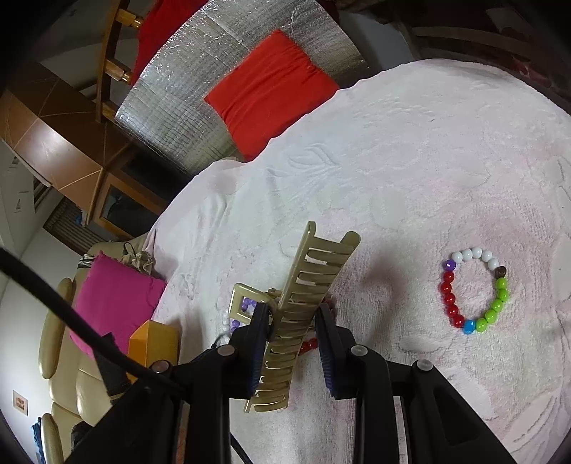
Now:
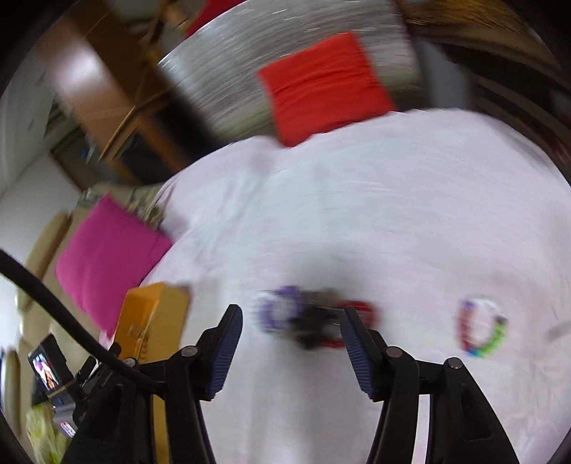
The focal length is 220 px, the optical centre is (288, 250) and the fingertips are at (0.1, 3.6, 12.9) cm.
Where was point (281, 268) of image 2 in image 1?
[240, 282]
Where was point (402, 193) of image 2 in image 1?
[348, 164]
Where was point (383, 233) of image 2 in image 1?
[332, 212]
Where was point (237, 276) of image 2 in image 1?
[210, 300]
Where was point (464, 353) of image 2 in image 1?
[457, 329]
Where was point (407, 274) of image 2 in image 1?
[364, 249]
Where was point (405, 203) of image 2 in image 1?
[351, 174]
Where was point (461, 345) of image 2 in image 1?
[451, 320]
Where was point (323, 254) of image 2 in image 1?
[275, 255]
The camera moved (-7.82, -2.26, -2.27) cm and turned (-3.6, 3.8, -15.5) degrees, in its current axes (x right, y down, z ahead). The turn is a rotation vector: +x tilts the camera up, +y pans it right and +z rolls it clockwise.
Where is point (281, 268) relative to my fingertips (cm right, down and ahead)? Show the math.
In image 1: (240, 282)
Lens distortion: small
With the camera's turn undone = (240, 282) rotated by (3.6, -3.8, 15.5) degrees = (220, 252)
Shift in x = 220 - 281 = -61 px
Pixels from centre = 220 - 288 = -68 px
Depth = (focal length * move right - pixels from centre * move ahead) / shift = (220 * (-7.82) - (-68) * (-2.27)) / (-61) = (-1720.4 - 154.36) / (-61) = -1874.76 / (-61) = 30.7 cm
Right of the camera = (x - centre x) * depth / focal length = (281 - 288) * 30.7 / 220 = -1.0 cm
Down from the camera = (y - centre y) * depth / focal length = (268 - 250) * 30.7 / 220 = 2.5 cm
Offset = (right, down, depth) - fingertips = (-1.0, 2.5, 30.7) - (0.1, 3.6, 12.9) = (-1.1, -1.1, 17.8) cm
Would the fingertips close on that exact spot? no
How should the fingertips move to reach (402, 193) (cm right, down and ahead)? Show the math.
In image 1: (348, 164)
Lens distortion: too large to triangulate
Depth: about 28.9 cm
Right of the camera: about 17.0 cm
Down from the camera: about -8.5 cm
Offset = (right, down, depth) - fingertips = (17.0, -8.5, 28.9) - (0.1, 3.6, 12.9) = (16.9, -12.1, 16.0) cm
Would the fingertips close on that exact spot? no
